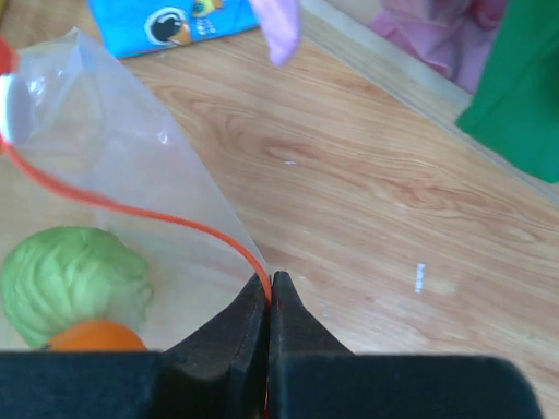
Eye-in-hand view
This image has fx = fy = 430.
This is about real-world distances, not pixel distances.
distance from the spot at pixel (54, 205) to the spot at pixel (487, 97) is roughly 384 mm
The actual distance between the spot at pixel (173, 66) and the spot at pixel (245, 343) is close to 384 mm.
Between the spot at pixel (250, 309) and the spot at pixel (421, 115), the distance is 333 mm.
